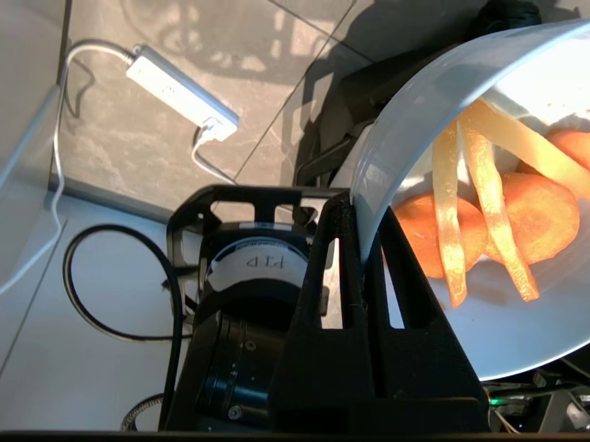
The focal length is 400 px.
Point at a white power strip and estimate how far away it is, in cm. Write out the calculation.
Position in the image: (152, 72)
Edge pixels: (172, 107), (192, 79)
Span in pixels = √((192 - 172)² + (107 - 79)²) = 34 px
Real span ≈ 6.5 cm
Depth = focal length × real span / span in pixels = 400 × 6.5 / 34 = 76.5 cm
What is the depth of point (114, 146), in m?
0.88
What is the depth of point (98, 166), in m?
0.93
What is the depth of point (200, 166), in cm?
92.3
